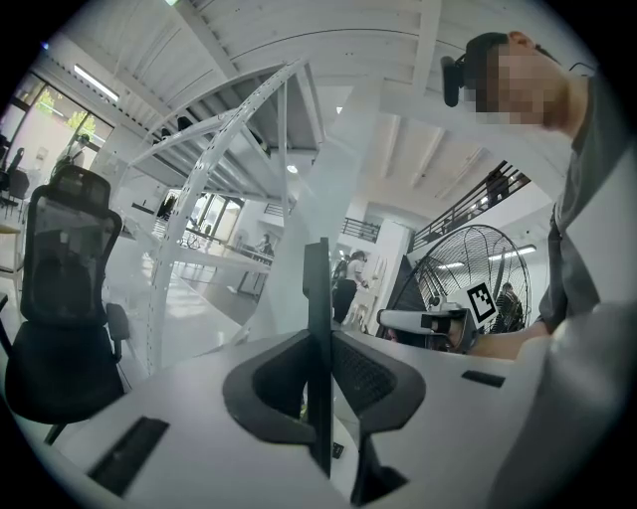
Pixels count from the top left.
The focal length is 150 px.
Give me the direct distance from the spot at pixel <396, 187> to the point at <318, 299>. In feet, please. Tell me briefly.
approx 22.9 feet
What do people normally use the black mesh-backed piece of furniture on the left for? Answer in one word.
Sitting
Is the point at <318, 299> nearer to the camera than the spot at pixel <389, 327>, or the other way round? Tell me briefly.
The point at <318, 299>.
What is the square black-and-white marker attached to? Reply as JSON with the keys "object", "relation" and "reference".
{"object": "square black-and-white marker", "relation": "on", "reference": "device in the person's hand"}
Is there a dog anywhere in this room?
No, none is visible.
